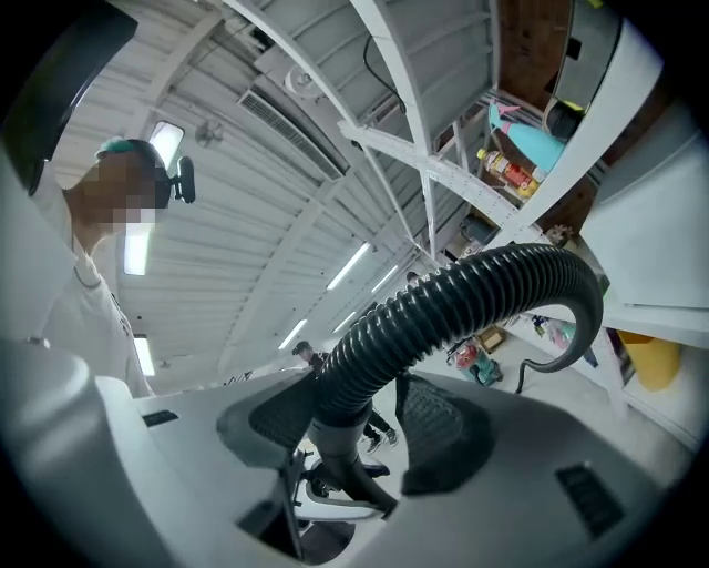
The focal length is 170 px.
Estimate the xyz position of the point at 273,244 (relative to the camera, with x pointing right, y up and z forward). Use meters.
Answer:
(-1.075, 0.580, 2.094)

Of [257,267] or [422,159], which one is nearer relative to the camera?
[422,159]

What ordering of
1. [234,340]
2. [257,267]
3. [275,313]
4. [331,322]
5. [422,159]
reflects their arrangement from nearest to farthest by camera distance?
[422,159] < [257,267] < [234,340] < [275,313] < [331,322]

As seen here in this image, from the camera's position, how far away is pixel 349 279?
14.917 feet

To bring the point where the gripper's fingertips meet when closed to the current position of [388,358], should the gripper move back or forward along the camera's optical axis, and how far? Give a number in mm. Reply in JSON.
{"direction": "back", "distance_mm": 25}

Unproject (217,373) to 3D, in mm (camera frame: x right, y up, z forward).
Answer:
(-3270, -2058, 3149)

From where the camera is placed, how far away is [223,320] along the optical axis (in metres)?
2.40

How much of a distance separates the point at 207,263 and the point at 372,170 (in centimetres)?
253.4

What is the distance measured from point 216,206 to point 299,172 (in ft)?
3.00

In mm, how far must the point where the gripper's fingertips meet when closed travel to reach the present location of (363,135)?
964

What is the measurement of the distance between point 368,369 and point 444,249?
266.1 centimetres

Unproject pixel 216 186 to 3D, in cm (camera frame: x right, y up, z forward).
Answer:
(-121.5, 89.8, 111.7)

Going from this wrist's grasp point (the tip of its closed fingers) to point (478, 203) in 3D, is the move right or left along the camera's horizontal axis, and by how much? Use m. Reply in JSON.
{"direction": "right", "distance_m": 0.454}

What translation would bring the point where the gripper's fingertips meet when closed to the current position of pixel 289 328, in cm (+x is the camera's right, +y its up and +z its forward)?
(-174.1, -107.4, 429.1)

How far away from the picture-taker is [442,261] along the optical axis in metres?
2.30

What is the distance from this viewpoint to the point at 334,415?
0.314 ft

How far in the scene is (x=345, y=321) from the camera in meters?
6.18

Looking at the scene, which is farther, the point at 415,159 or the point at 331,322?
the point at 331,322

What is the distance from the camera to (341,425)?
0.10 m

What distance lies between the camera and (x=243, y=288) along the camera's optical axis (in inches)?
90.04

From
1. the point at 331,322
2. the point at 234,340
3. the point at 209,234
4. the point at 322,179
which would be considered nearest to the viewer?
the point at 209,234

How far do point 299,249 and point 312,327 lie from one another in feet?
11.60

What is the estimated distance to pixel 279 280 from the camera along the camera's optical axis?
274.5 cm

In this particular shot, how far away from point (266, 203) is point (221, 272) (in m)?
1.06

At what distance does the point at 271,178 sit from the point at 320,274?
7.304ft

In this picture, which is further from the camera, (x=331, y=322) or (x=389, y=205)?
(x=331, y=322)

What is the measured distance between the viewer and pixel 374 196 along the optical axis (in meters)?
2.69
